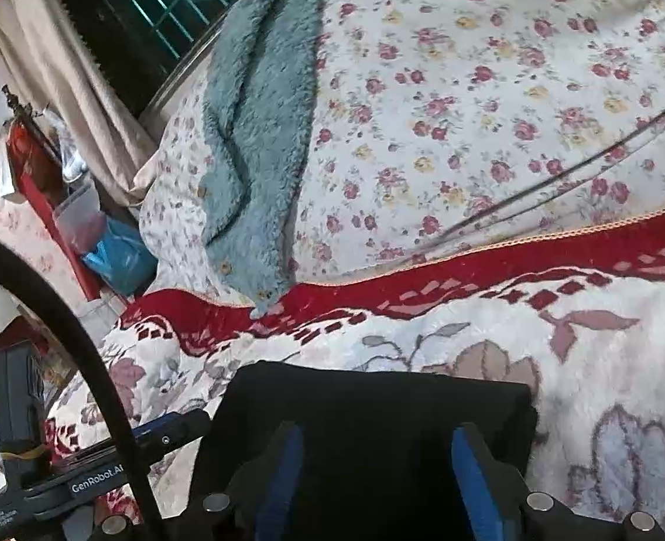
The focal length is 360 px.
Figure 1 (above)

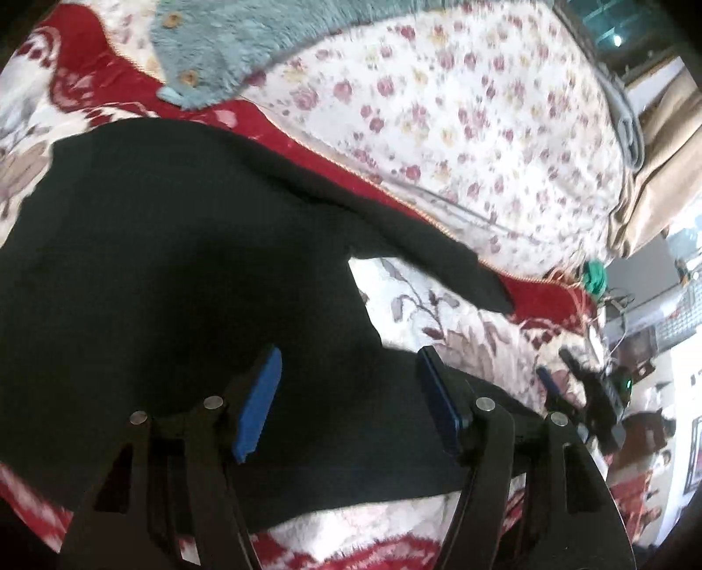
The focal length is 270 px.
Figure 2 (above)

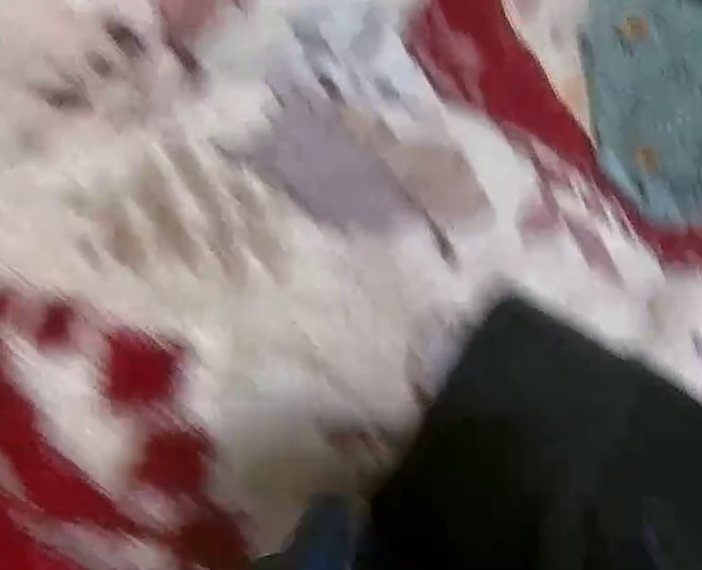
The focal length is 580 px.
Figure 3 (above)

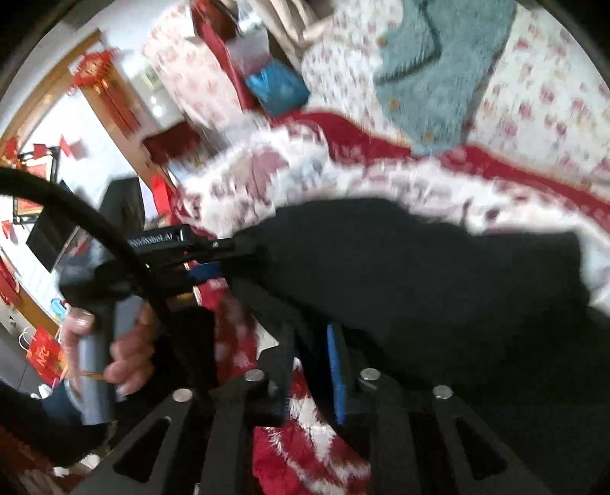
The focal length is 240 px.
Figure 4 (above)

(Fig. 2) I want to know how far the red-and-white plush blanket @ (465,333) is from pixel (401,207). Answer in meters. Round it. 0.21
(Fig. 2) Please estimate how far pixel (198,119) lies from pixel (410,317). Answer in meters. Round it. 0.30
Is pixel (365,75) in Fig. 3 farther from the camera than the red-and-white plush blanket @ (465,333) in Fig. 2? Yes.
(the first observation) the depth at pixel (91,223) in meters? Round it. 1.02
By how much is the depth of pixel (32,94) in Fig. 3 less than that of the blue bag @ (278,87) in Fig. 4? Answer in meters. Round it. 0.56
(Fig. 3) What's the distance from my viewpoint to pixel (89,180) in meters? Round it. 0.21
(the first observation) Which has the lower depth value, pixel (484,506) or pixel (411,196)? pixel (484,506)
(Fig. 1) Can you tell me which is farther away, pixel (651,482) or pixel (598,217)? pixel (598,217)
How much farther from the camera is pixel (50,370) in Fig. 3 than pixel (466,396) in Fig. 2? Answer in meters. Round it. 0.08
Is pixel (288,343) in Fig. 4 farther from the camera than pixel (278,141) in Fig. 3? No.
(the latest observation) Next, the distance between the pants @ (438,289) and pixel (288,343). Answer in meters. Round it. 0.10
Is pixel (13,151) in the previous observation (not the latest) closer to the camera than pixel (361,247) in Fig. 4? No.
